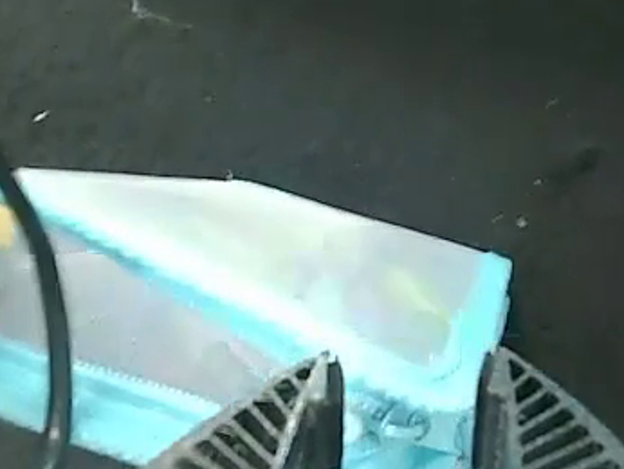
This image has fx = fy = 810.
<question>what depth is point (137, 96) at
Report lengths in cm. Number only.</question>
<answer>37.1</answer>
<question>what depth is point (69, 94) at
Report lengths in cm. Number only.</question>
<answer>37.9</answer>
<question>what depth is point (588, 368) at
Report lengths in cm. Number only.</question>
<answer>28.7</answer>
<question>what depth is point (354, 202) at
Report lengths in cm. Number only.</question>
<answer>33.0</answer>
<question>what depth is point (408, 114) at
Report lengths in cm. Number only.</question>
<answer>33.8</answer>
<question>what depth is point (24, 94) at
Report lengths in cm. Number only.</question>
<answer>38.5</answer>
